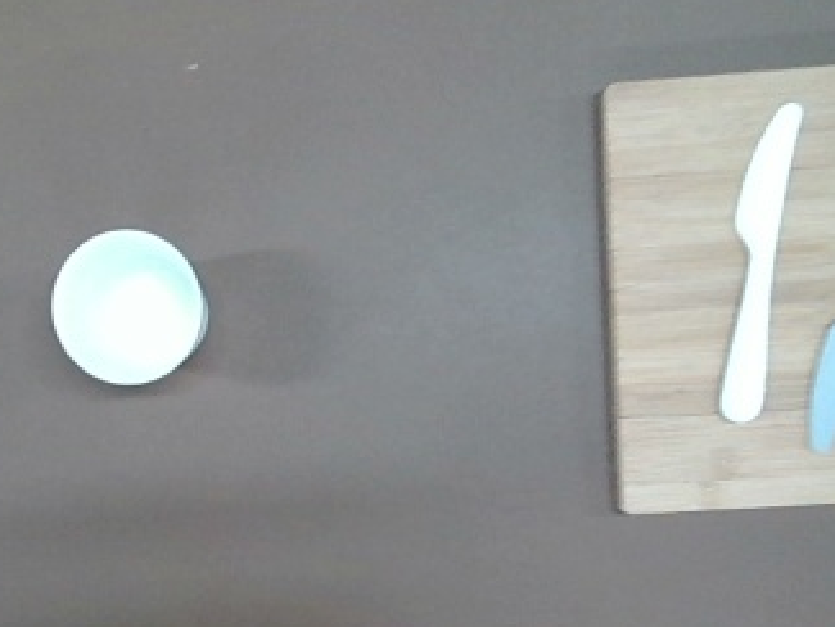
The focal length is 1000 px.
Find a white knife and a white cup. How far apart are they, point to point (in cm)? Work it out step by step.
White knife: at (761, 194), depth ~ 53.3 cm
White cup: at (129, 301), depth ~ 51.8 cm
Gap in the image plane ~ 34.2 cm
Depth gap = 53.3 - 51.8 = 1.5 cm
Total distance = sqrt(gap in the image plane**2 + depth gap**2) = sqrt(34.2**2 + 1.5**2) = 34.2 cm
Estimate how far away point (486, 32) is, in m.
0.549
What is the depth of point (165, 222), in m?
0.570
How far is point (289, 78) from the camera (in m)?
0.558
